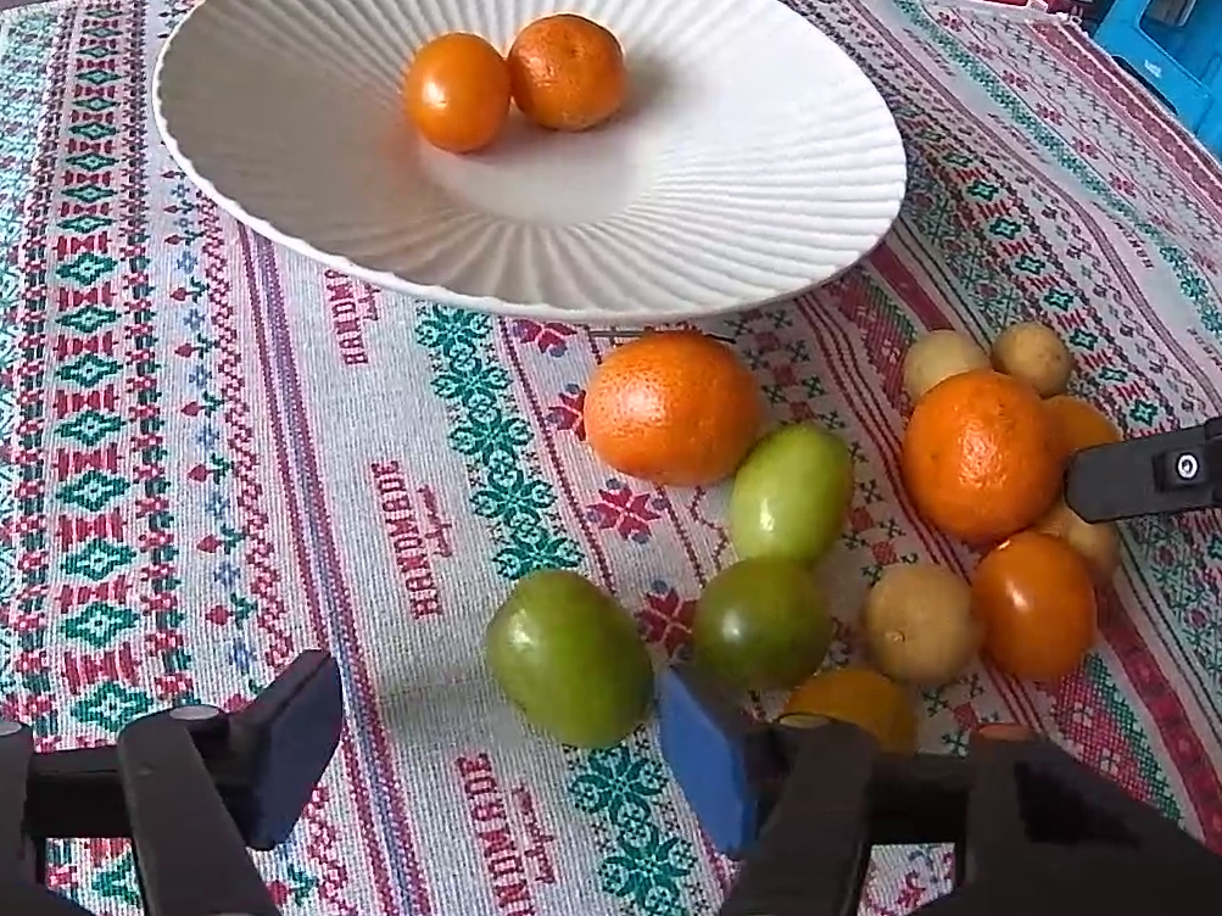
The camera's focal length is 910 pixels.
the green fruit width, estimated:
3.3 centimetres
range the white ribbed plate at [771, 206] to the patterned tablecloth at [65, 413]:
18.6 centimetres
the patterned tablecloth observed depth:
19.7 centimetres
